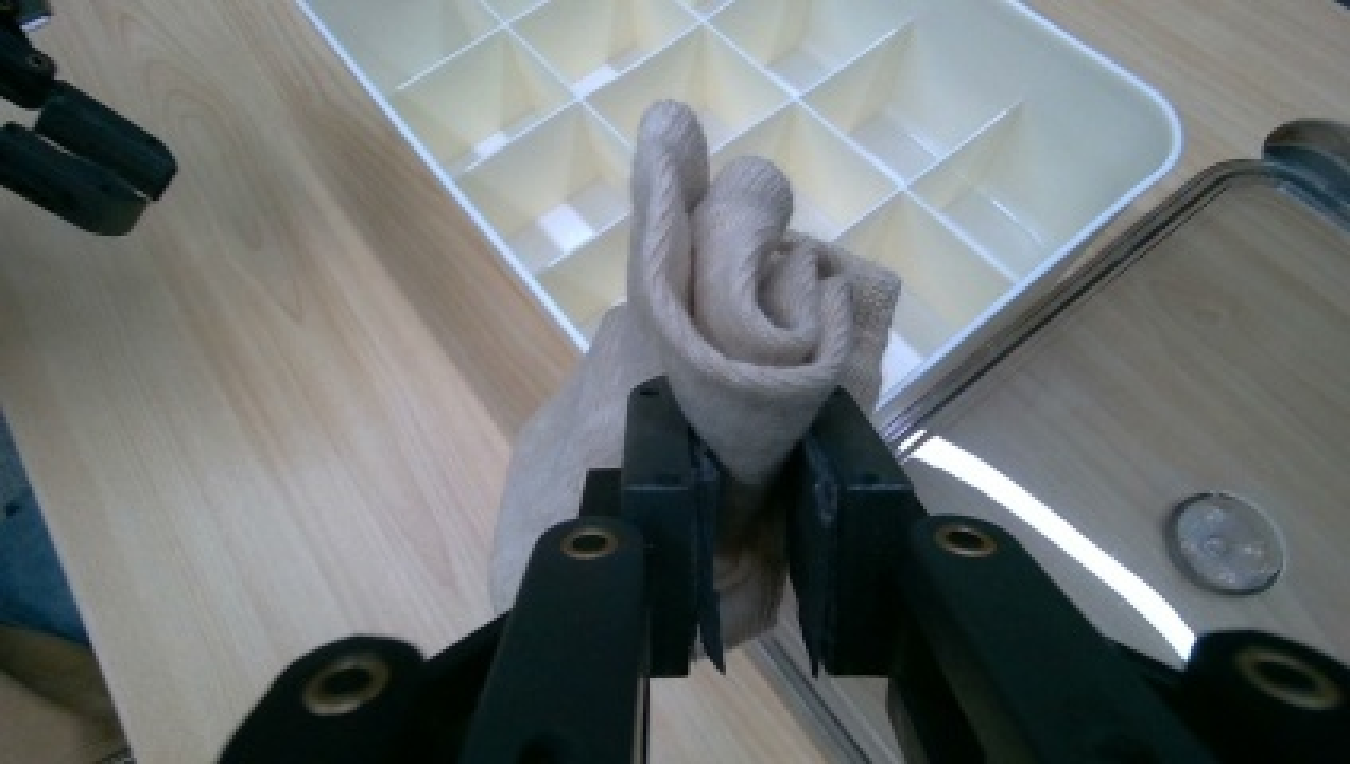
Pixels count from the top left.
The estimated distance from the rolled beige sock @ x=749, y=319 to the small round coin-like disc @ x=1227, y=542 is 25 centimeters.
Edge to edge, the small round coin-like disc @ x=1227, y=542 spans 4 centimeters.
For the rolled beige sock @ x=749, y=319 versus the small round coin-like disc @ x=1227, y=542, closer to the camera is the rolled beige sock.
